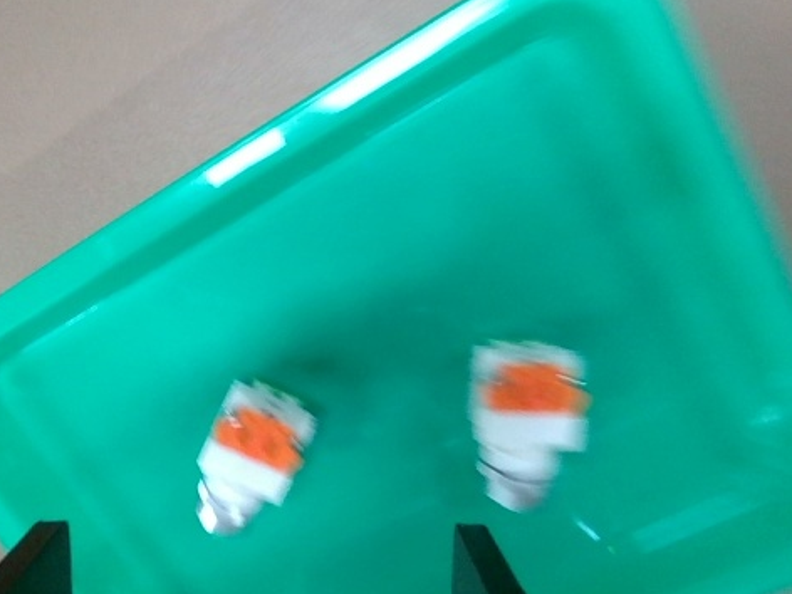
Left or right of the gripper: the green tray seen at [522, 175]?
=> right
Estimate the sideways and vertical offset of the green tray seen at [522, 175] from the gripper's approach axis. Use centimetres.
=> right: 9.5 / up: 10.0
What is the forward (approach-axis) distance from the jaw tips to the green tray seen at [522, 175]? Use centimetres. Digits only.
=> 9.8
